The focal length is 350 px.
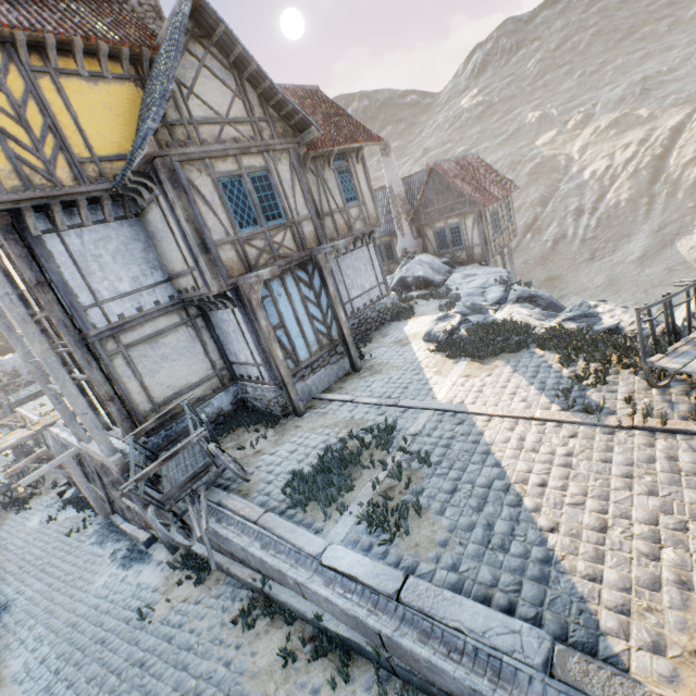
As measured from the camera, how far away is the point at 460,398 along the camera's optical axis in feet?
26.7

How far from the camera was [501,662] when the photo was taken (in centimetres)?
348

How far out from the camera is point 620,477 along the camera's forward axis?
499cm

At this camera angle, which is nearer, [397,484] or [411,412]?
[397,484]

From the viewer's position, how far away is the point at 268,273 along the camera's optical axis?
7688 millimetres

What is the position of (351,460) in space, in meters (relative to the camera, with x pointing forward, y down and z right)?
(7.03, 2.27, 0.08)

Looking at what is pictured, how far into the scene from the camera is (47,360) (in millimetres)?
7918

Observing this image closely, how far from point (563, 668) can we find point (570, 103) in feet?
280

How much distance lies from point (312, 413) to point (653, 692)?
7.80 meters

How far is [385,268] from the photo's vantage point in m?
25.2

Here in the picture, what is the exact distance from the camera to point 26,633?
979 cm

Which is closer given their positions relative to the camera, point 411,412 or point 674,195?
point 411,412

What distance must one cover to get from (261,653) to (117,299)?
828 cm

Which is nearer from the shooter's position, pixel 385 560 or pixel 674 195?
pixel 385 560

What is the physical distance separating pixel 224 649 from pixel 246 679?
914mm

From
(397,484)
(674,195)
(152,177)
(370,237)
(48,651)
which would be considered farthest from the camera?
(674,195)

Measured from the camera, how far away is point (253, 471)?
8.09m

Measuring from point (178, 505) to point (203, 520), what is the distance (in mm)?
1419

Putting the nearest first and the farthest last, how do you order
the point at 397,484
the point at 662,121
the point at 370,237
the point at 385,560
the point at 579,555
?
the point at 579,555
the point at 385,560
the point at 397,484
the point at 370,237
the point at 662,121

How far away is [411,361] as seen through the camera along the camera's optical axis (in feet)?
35.7

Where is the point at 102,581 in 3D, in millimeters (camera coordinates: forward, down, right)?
(10414, 6981, -7339)

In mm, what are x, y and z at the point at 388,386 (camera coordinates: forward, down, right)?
(9828, 1090, 1152)

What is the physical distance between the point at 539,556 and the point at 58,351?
1220 cm
